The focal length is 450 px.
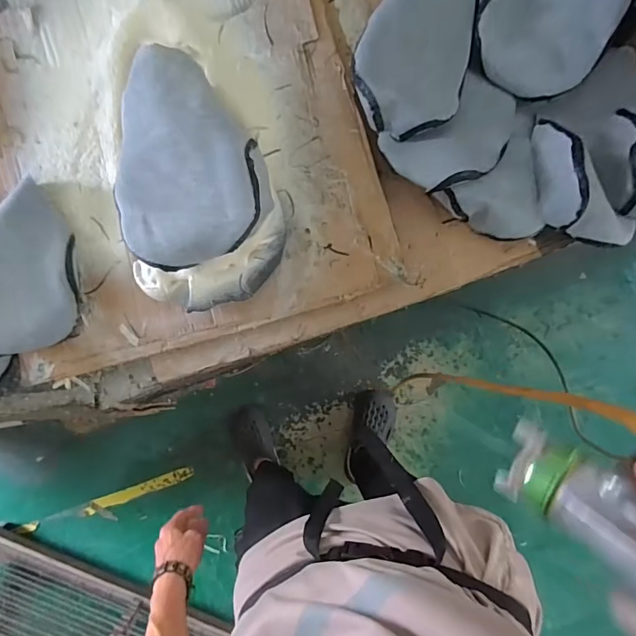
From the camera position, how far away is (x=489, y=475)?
137.6cm

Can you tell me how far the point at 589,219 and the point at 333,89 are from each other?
0.394 meters

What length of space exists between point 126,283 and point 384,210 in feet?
1.305

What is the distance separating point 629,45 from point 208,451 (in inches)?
53.72

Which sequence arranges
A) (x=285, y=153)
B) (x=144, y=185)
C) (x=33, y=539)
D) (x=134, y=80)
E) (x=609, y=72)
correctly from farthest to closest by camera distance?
(x=33, y=539), (x=609, y=72), (x=285, y=153), (x=134, y=80), (x=144, y=185)

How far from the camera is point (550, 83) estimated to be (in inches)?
26.38

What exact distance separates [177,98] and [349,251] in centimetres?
29.3

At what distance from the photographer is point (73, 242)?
649 millimetres

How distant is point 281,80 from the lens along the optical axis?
66.6 cm

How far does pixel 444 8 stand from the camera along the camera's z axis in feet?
2.204

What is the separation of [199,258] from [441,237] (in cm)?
35.7

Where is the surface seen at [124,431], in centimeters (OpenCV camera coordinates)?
(-64.1, 37.6, 140.4)

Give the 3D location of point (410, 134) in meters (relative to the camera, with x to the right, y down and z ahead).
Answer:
(0.122, -0.245, 0.639)

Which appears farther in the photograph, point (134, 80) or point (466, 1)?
point (466, 1)

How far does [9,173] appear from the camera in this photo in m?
0.665

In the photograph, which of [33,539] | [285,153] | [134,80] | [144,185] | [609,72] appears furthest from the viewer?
[33,539]

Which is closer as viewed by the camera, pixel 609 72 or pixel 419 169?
pixel 419 169

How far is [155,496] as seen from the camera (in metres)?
1.417

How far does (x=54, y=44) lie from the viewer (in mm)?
679

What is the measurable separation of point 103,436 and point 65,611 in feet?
1.689

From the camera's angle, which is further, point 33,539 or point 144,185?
point 33,539

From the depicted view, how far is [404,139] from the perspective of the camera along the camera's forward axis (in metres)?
0.644

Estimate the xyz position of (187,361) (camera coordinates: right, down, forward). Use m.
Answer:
(-0.207, 0.069, 0.687)
